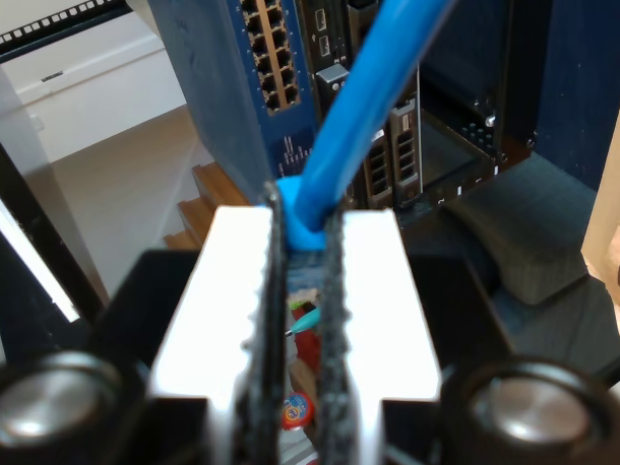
In this image, the depth of the spot at pixel [551, 110] is roughly 22 inches.
distance from the spot at pixel [457, 155] to the spot at pixel [271, 162] is roughly 10 inches
Ranking the spot at pixel [271, 162] and the spot at pixel [535, 173] by depth, the farther comes out as the spot at pixel [535, 173].
From the viewpoint of this photo, the spot at pixel [12, 231] is 15 inches away.
From the lens, the spot at pixel [109, 66] is about 119 inches away.
Measured from the camera, the spot at pixel [303, 157] is 18 inches away.
Along the camera's viewing axis, the spot at pixel [457, 155] is 24 inches out.
Between the spot at pixel [551, 110] and the spot at pixel [535, 173], the distance is 25 inches.
